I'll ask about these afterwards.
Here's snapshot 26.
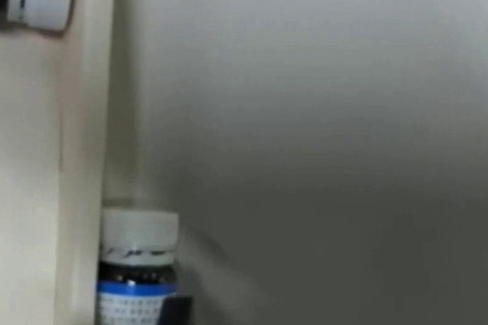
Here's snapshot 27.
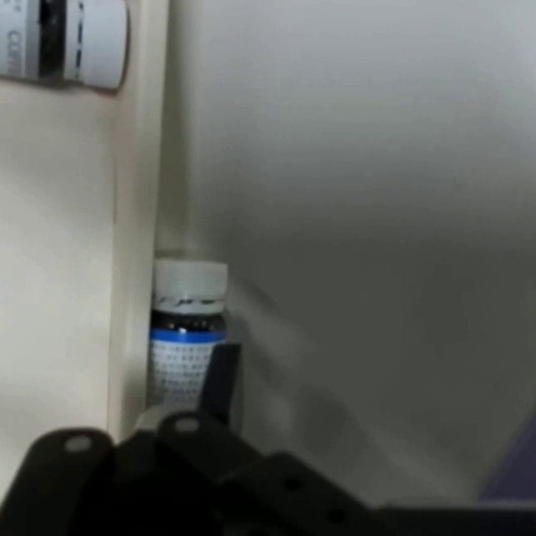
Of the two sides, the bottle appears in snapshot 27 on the left.
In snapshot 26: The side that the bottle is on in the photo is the left.
